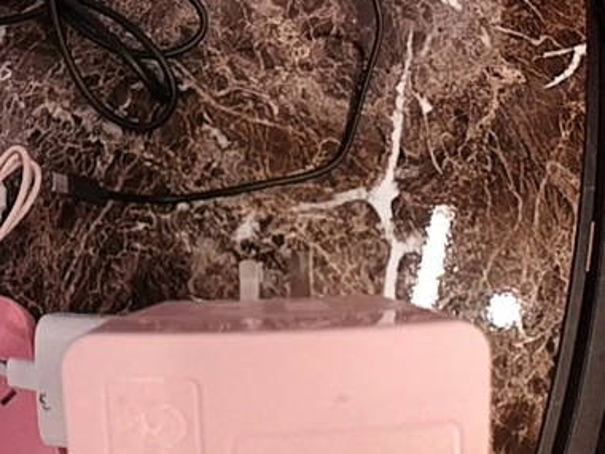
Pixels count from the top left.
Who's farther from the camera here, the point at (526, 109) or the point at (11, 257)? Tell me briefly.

the point at (526, 109)

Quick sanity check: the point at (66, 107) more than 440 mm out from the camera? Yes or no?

no

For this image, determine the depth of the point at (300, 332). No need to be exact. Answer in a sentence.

The point at (300, 332) sits about 68 mm away.

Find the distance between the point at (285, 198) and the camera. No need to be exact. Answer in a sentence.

It's about 251 mm away.

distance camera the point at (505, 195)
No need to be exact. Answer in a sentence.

The depth is 271 mm.

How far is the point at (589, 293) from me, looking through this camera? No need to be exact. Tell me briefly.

About 266 mm.

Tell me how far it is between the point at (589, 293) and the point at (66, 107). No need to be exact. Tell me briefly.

About 286 mm.

